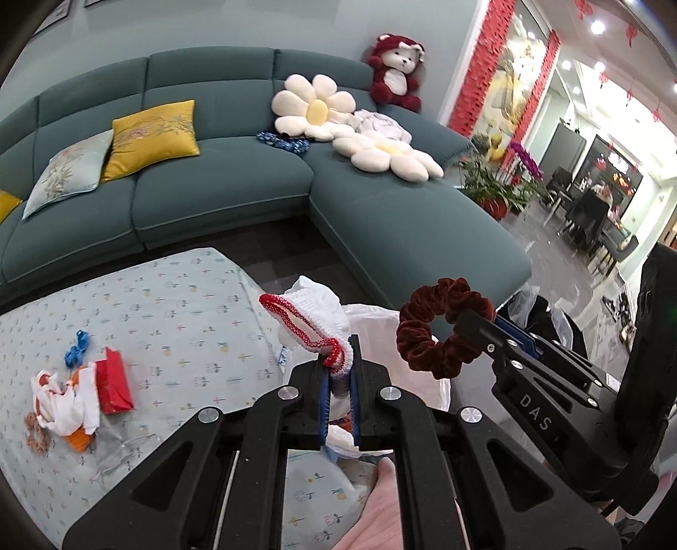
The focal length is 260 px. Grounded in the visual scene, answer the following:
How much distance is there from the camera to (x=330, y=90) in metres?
1.23

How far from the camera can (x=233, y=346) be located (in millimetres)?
371

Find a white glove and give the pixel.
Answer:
(317, 313)

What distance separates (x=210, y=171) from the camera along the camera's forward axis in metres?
0.80

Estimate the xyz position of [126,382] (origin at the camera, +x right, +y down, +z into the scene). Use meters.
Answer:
(-0.320, 0.162, 0.269)

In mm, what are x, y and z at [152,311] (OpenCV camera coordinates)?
(-327, 63, 367)

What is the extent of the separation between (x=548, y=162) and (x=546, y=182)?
1.915 feet

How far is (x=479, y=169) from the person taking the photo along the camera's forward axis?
5.179 feet

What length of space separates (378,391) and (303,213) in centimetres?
105.2

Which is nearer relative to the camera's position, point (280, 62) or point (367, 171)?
point (367, 171)

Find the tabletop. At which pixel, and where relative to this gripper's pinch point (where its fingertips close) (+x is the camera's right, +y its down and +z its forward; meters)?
[169, 296], offset (-0.306, 0.004, 0.268)

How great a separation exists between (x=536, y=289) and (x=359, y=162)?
2.882ft

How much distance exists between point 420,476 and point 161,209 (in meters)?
0.92

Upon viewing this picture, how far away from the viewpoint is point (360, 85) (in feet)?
4.54

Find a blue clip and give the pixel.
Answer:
(78, 343)

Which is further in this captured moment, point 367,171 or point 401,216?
point 367,171

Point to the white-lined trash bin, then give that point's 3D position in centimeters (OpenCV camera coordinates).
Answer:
(381, 330), at (7.7, 10.1, 46.7)

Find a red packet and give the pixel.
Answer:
(115, 381)

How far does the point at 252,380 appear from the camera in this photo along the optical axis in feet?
1.12

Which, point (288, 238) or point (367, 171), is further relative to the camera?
point (288, 238)

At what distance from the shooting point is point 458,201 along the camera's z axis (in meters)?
1.01

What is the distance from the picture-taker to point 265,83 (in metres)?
1.10
